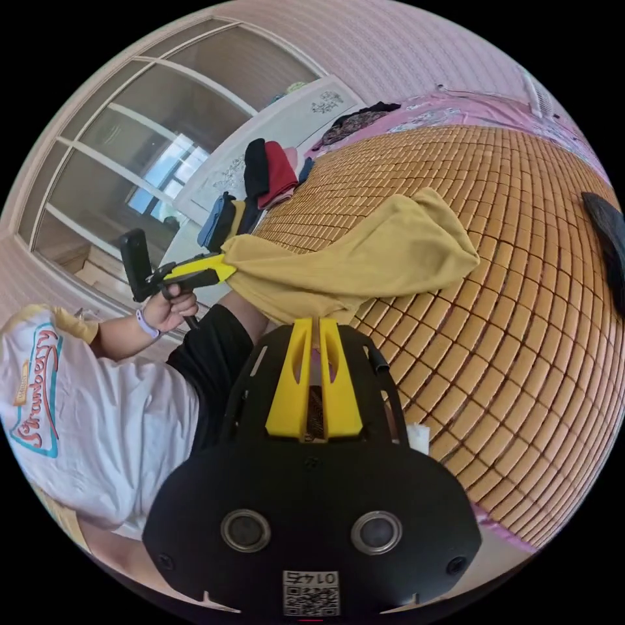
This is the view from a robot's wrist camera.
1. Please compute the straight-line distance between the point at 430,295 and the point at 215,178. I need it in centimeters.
155.5 centimeters
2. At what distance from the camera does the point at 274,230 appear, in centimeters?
71.9 centimeters
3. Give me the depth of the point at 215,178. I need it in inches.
39.5 inches
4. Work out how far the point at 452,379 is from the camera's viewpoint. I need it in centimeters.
16.6 centimeters
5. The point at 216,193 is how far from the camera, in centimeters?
105.4 centimeters
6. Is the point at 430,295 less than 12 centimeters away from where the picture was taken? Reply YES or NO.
NO
